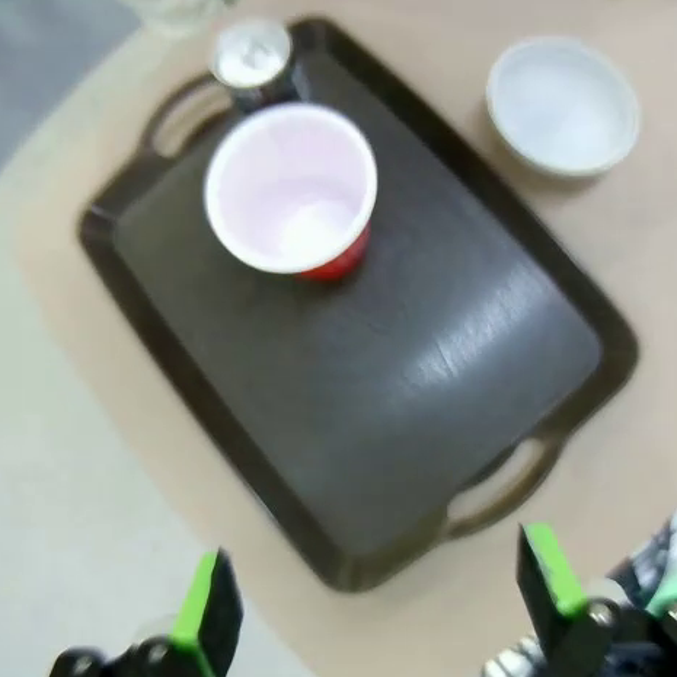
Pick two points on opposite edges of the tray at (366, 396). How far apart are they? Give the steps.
True span ≈ 28.8 cm
Edge pixels: (199, 421), (495, 174)
Span in the image = √((495 − 199)² + (421 − 174)²) = 386 px
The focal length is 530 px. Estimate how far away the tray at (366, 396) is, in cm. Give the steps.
Distance = focal length × true span / span in the image = 530 × 28.8 / 386 = 39.5 cm
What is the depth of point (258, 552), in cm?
38.1
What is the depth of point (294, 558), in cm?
37.9
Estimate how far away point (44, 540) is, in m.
0.42
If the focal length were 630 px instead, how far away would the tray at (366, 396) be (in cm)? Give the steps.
Distance = focal length × true span / span in the image = 630 × 28.8 / 386 = 47.0 cm
